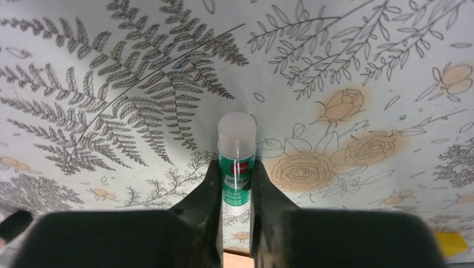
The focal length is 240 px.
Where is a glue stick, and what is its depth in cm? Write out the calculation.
Location: (237, 125)
Edge pixels: (219, 163), (254, 163)
Span in the image = 254 - 219 = 35 px
Real span ≈ 1.7 cm
Distance = focal length × real span / span in the image = 240 × 1.7 / 35 = 11.7 cm
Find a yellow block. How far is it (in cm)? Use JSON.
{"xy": [453, 245], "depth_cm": 3.0}
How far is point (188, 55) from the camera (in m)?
0.098
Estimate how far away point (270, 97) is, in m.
0.112
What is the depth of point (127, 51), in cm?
9.8
